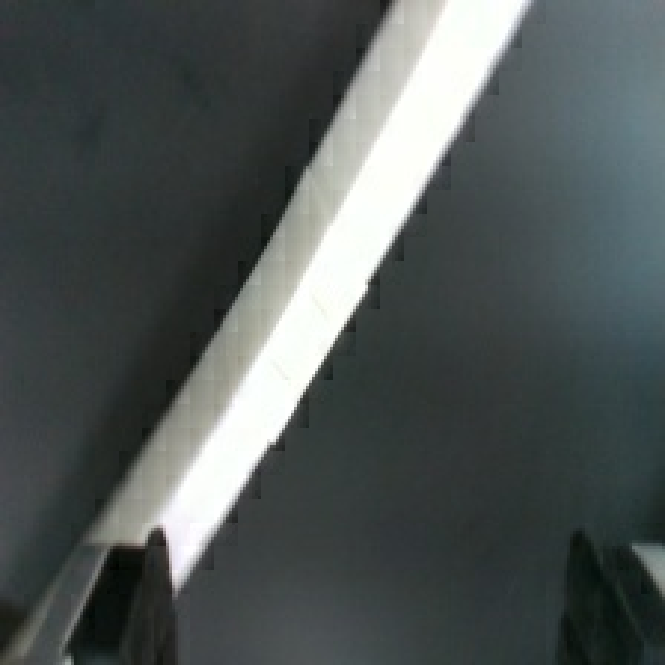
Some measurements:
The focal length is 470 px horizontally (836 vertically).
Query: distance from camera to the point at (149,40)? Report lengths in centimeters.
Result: 15.3 cm
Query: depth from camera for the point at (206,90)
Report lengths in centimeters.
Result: 16.3 cm
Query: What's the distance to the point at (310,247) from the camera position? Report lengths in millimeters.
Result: 163 mm
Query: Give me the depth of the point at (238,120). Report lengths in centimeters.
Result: 16.9 cm
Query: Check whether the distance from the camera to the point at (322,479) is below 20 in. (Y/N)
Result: Y
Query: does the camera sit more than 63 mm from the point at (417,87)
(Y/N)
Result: Y
